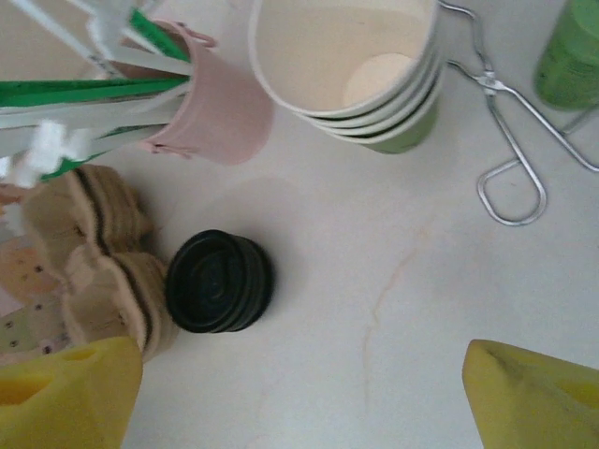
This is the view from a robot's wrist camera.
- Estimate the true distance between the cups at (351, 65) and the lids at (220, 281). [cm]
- 20.8 cm
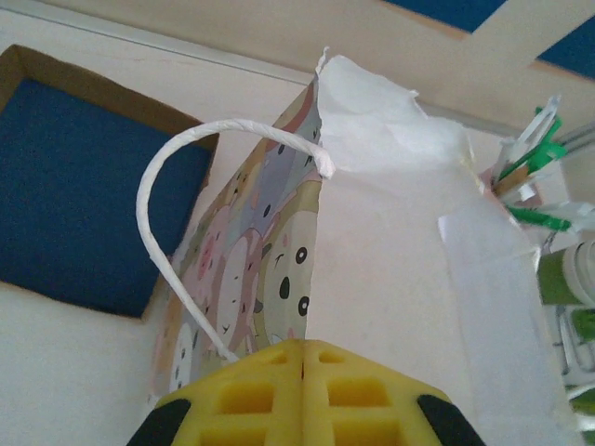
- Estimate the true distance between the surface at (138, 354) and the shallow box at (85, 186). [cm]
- 17.8 cm
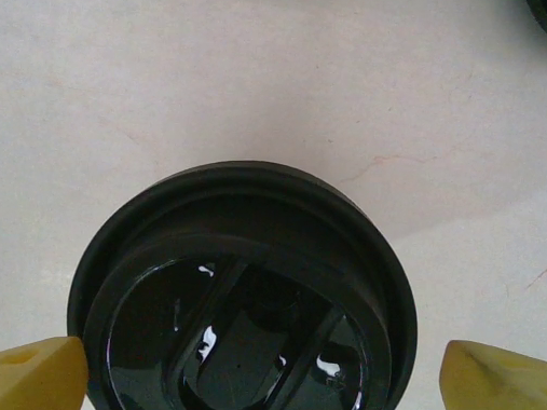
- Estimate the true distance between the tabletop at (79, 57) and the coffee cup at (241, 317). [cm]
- 16.7 cm
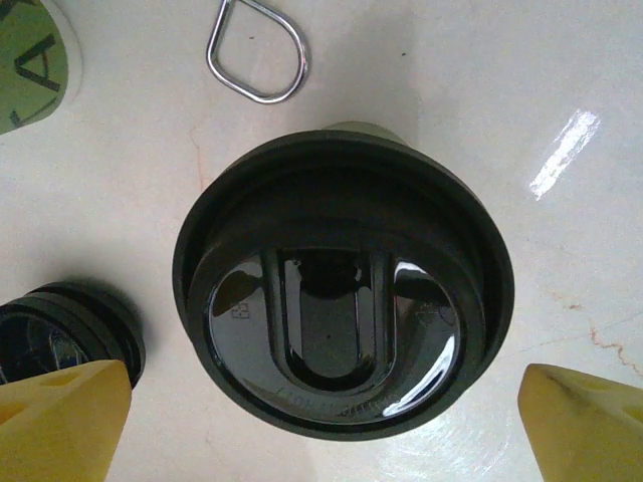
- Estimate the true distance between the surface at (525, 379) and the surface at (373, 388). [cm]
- 3.6 cm
